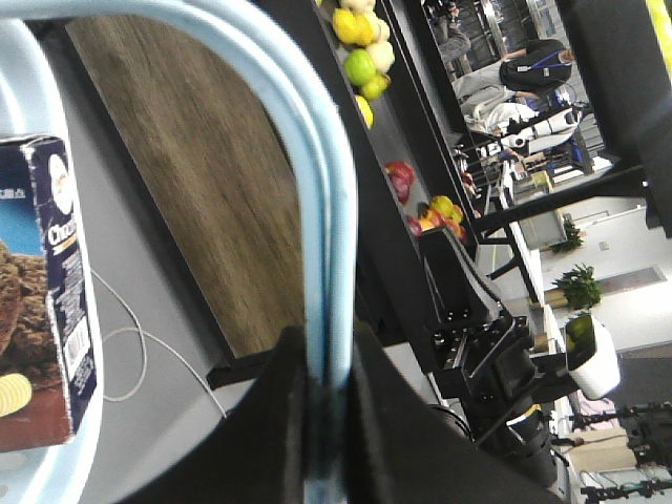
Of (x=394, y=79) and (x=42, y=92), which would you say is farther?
(x=394, y=79)

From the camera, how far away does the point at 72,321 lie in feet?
0.71

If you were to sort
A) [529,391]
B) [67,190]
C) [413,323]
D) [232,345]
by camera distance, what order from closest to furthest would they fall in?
[67,190], [529,391], [413,323], [232,345]

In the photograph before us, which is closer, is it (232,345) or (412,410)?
(412,410)

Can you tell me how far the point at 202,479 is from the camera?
0.06m

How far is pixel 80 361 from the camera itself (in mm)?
223

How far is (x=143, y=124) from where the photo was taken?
1296 millimetres

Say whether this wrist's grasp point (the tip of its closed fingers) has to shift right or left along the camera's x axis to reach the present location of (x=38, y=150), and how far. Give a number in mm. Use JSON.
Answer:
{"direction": "left", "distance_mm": 104}

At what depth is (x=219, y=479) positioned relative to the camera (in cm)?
6.2

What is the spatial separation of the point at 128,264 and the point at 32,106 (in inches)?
47.24

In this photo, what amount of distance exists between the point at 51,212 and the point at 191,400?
52.69 inches

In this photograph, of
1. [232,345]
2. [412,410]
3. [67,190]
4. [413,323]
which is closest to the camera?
[412,410]

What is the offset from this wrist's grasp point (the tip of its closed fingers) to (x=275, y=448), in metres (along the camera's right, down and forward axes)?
(-0.007, 0.000, -0.050)

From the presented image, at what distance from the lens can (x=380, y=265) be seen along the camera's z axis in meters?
1.22

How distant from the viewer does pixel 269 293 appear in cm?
134.0

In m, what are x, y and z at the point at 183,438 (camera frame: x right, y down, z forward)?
(-0.367, 0.547, 1.367)

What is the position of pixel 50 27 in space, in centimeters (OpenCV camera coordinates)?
(-65.7, -48.7, 126.2)

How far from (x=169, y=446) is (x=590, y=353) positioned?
117.4 centimetres

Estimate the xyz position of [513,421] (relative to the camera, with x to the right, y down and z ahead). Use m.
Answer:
(0.159, 0.161, 0.438)

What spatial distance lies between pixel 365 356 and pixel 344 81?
3.467ft

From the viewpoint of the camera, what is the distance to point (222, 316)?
1422 mm

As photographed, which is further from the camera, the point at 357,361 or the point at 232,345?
the point at 232,345

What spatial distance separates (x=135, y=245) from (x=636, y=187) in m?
1.41

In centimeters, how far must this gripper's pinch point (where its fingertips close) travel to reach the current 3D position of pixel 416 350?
118.6

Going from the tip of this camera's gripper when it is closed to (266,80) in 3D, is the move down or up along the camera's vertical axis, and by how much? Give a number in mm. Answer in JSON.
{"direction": "up", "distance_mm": 56}

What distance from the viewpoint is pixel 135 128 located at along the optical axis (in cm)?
130.7

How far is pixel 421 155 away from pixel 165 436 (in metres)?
1.12
